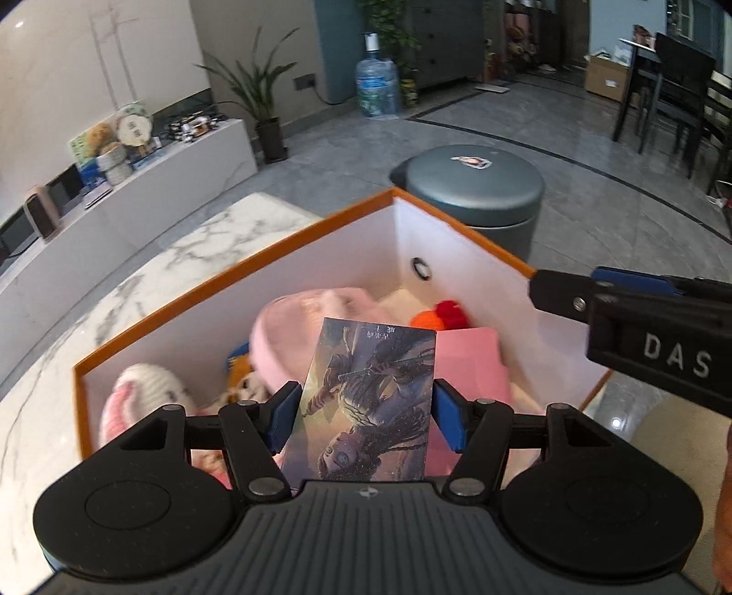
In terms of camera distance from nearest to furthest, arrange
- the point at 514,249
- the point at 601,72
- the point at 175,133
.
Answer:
the point at 514,249 < the point at 175,133 < the point at 601,72

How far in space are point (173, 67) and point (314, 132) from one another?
0.94 metres

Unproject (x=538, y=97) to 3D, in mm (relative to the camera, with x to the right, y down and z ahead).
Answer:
(1451, -1784, 2261)

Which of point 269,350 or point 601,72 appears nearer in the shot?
point 269,350

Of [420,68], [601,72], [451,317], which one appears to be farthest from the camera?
[601,72]

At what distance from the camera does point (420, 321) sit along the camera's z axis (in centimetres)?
26.5

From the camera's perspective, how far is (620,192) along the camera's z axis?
1.17 m

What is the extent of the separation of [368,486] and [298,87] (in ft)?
7.20

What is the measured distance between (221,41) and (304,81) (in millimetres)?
623

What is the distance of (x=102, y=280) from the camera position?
1.14 meters

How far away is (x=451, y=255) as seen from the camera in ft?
0.82

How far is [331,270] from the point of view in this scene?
0.27m

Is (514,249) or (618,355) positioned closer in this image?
(618,355)

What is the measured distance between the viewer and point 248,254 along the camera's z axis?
1.392 feet

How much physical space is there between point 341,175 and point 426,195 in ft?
3.31

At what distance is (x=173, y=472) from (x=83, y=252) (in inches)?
59.19

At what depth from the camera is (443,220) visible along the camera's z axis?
23.5cm

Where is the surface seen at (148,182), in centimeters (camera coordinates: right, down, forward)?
(-91.6, -51.6, 114.6)

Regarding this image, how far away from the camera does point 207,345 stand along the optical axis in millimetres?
236

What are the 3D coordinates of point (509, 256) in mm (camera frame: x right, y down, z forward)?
(87, -30, 198)

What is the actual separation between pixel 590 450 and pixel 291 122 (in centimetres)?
217.7

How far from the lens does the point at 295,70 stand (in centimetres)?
165.5

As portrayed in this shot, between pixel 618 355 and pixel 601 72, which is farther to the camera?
pixel 601 72
